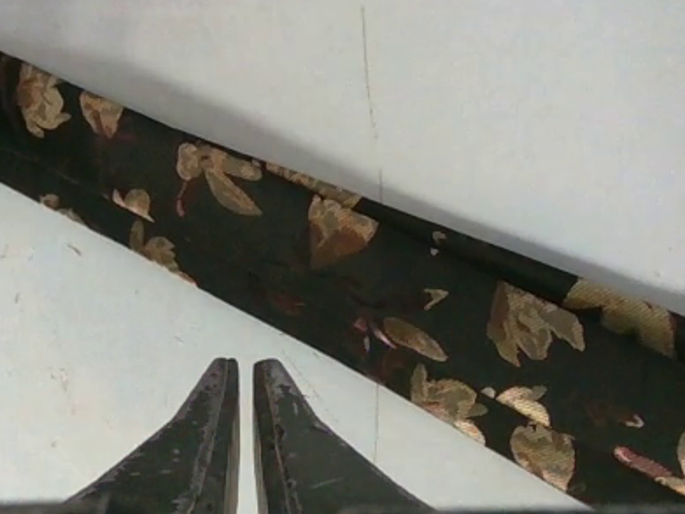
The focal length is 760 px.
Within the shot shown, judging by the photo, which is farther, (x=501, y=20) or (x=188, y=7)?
(x=188, y=7)

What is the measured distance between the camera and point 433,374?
0.22 metres

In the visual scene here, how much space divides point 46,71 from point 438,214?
0.14 m

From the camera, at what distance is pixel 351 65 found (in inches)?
8.98

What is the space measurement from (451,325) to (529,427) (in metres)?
0.04

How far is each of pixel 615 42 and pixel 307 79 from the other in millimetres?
85

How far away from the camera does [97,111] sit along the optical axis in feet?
0.78

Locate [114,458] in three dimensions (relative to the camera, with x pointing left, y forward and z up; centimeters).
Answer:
(8.9, 28.5, -7.9)

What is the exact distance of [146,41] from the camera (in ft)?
0.82

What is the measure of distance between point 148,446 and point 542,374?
0.14 m

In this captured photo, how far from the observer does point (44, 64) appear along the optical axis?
0.27 metres

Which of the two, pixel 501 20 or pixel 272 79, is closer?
pixel 501 20

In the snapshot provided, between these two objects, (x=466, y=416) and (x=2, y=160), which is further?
(x=2, y=160)

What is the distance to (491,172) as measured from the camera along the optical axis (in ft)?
0.72

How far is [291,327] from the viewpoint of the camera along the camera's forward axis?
0.24 metres

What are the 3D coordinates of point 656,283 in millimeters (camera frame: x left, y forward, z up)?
(-82, 211, -7)

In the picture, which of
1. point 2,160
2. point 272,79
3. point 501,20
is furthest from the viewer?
point 2,160

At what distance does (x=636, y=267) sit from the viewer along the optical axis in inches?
8.32

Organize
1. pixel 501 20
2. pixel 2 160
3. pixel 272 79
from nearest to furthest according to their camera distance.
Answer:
1. pixel 501 20
2. pixel 272 79
3. pixel 2 160

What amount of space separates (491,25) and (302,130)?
0.204 ft

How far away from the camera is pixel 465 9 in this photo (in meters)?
0.21

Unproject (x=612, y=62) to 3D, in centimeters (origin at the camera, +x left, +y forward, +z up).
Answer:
(-6.8, 20.5, 5.0)

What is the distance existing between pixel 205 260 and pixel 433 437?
0.09m
